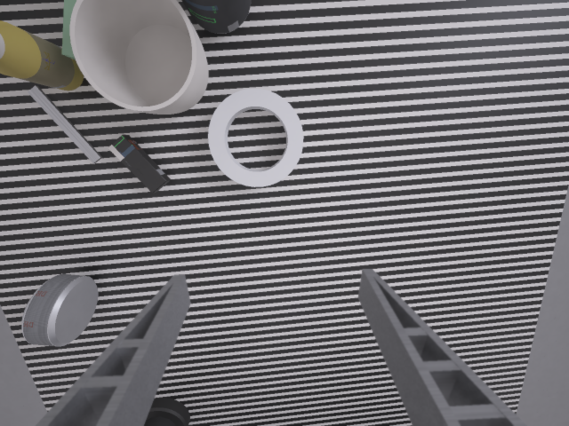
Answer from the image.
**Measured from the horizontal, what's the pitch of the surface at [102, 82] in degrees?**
89

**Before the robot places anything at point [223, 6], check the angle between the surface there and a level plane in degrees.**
90

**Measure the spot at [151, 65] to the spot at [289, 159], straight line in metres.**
0.193

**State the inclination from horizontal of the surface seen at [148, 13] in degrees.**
83

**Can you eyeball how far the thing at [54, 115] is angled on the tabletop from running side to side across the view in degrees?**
55

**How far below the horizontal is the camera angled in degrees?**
74

